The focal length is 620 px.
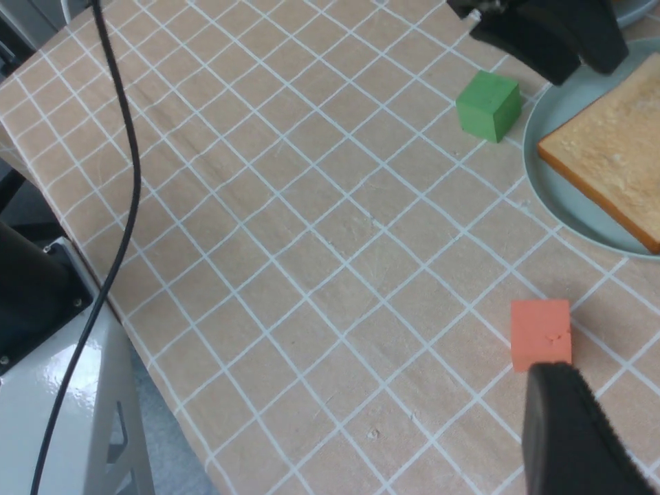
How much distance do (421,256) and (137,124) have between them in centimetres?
34.2

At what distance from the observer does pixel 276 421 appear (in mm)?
434

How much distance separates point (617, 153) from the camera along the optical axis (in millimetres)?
424

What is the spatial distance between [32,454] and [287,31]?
44.2 cm

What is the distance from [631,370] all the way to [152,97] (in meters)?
0.514

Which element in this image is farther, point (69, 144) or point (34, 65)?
point (34, 65)

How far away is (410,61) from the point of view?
1.843ft

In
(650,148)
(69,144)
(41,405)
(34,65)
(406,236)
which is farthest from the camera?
(34,65)

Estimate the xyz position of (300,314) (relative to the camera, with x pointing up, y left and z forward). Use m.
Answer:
(-0.050, 0.022, 0.470)

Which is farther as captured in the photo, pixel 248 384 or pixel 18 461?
pixel 18 461

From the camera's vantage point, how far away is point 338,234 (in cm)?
49.4

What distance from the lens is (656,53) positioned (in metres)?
0.439

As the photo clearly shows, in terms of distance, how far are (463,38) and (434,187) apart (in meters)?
0.158

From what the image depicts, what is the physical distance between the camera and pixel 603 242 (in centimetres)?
41.4

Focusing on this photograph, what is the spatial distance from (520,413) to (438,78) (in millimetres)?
298

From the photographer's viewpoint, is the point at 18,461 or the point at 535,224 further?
the point at 18,461

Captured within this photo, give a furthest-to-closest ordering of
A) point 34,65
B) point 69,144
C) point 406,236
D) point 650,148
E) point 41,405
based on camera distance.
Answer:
point 34,65 → point 69,144 → point 41,405 → point 406,236 → point 650,148

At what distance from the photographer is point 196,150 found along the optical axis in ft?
1.952

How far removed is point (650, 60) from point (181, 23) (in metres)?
0.484

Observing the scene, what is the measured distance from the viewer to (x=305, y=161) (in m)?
0.544

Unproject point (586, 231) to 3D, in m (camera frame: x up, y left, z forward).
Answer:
(0.011, -0.175, 0.417)

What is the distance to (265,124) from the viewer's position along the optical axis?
0.583 m

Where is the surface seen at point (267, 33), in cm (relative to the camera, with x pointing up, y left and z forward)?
(21.8, 6.3, 64.6)
